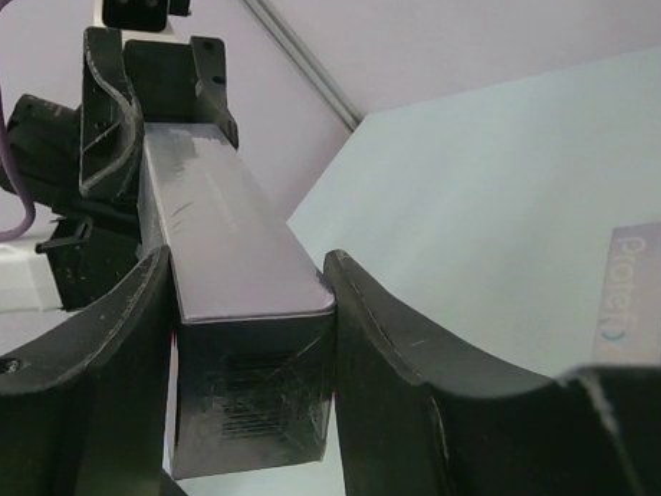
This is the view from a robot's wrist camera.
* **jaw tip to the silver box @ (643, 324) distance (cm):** 36
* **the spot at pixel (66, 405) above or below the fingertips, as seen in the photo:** below
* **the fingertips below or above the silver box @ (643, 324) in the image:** above
